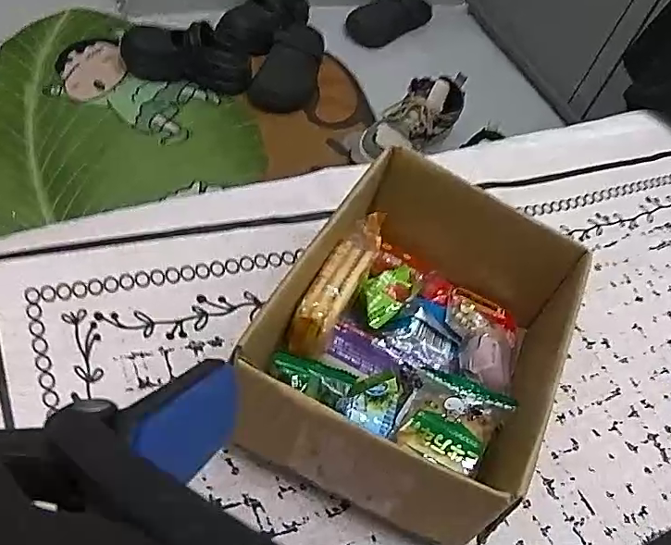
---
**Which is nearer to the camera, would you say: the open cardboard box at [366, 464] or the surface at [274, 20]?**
open cardboard box at [366, 464]

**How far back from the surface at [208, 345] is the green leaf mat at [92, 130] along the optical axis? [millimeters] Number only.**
675

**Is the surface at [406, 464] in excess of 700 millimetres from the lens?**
No

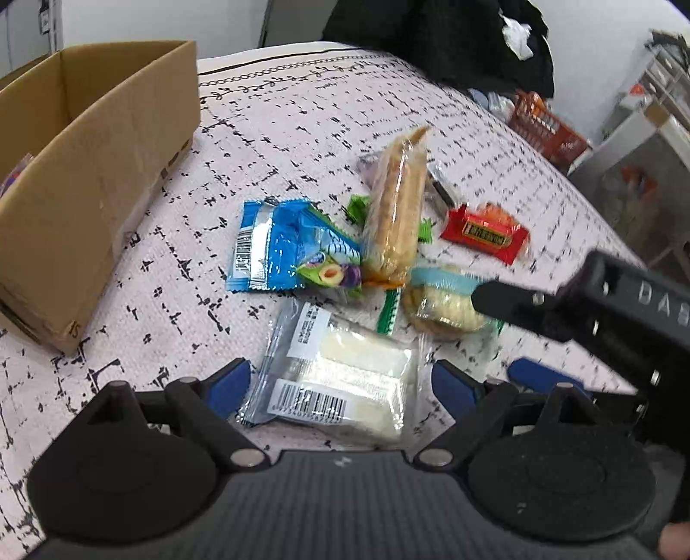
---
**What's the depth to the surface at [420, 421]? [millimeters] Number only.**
150

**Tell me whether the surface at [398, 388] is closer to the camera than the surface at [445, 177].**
Yes

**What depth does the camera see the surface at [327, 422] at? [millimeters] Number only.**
124

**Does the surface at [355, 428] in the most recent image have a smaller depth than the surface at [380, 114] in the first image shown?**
Yes

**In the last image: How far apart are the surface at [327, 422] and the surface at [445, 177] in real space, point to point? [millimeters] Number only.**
246

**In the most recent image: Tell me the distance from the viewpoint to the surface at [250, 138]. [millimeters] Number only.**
244

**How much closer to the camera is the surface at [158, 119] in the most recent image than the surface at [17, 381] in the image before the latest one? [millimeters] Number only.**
223

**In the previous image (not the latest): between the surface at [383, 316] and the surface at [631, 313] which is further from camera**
surface at [631, 313]

